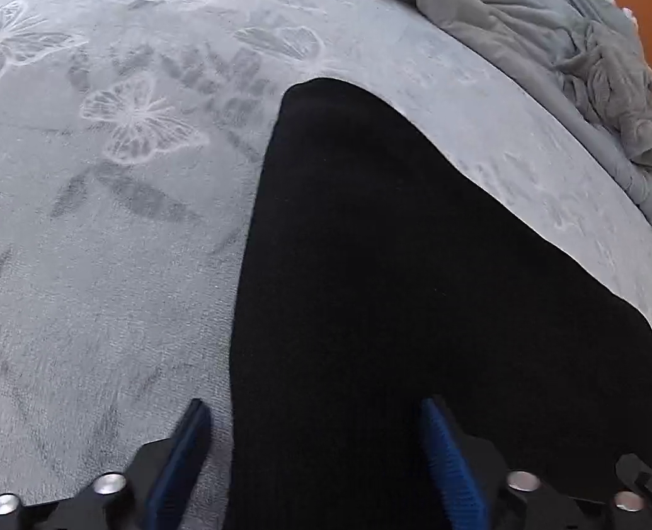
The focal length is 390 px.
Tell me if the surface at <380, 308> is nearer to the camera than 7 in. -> Yes
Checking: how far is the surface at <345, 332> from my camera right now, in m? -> Close to 0.123 m.
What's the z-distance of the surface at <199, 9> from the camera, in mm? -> The surface at <199, 9> sits about 274 mm away.
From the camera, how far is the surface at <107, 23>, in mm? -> I'd say 213 mm.
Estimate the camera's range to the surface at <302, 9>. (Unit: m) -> I'd say 0.373 m.
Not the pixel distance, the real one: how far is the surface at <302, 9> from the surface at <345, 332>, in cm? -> Roughly 40.1 cm.
